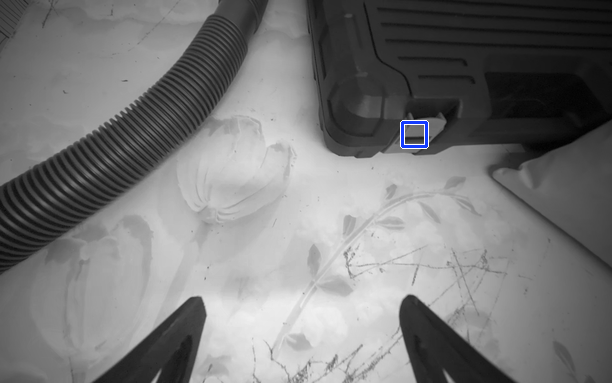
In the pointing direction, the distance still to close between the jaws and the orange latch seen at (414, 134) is 11.4 centimeters.
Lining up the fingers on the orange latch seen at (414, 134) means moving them 9.3 centimeters right and 4.4 centimeters up.
